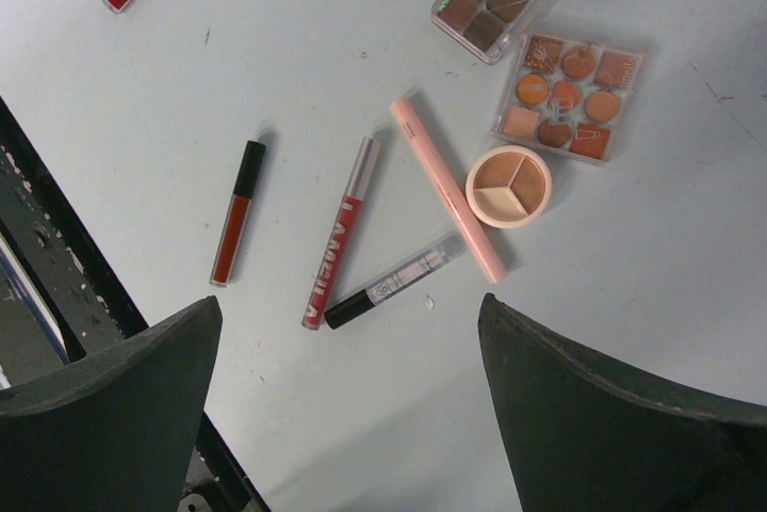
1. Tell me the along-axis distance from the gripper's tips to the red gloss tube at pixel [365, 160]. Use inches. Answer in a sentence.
The axial distance from the jaws to the red gloss tube at pixel [365, 160] is 6 in.
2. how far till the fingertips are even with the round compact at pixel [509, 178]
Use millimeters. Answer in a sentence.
The approach depth from the fingertips to the round compact at pixel [509, 178] is about 127 mm.
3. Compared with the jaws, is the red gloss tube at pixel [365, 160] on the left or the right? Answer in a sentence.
Aligning the TCP with the red gloss tube at pixel [365, 160] requires a shift to the right.
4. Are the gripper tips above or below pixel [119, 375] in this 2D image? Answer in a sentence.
In the 2D image, the gripper tips are above pixel [119, 375].
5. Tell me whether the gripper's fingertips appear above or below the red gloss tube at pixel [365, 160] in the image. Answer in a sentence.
The gripper's fingertips appear below the red gloss tube at pixel [365, 160] in the image.
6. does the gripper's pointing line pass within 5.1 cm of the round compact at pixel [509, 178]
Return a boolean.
false
